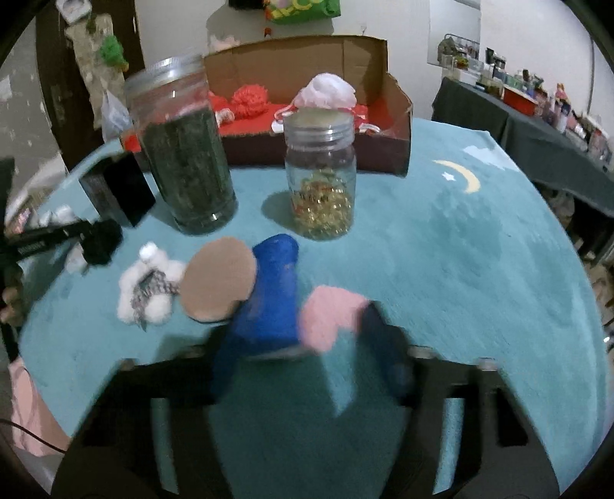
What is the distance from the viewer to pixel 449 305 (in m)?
0.12

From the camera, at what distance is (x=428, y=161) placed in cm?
23.3

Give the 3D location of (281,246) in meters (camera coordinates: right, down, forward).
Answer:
(-0.014, 0.001, 0.140)

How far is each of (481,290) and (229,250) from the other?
164mm

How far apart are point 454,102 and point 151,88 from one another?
1133 mm

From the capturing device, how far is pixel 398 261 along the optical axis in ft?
0.47

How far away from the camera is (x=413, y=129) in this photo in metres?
0.31

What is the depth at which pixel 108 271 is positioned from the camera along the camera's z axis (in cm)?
15.1

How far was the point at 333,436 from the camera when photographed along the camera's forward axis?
0.08 metres

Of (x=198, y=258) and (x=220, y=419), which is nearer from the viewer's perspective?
(x=220, y=419)

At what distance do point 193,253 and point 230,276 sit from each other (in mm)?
50

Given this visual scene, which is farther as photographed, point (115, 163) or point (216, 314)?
point (115, 163)

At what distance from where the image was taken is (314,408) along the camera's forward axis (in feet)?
0.29

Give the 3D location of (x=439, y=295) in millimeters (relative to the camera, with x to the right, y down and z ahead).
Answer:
(80, 30, 123)

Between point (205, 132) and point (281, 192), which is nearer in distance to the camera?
point (205, 132)

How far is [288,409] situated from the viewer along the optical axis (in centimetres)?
8.9

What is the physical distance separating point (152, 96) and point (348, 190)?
5.16 inches

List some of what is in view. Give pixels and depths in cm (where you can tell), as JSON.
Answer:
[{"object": "blue rolled cloth", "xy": [271, 292], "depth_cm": 12.1}, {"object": "white plush", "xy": [148, 288], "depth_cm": 12.3}, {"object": "box", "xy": [388, 150], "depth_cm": 18.8}, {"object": "tall dark jar", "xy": [184, 154], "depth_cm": 12.7}, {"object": "small glass jar", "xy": [322, 173]}]
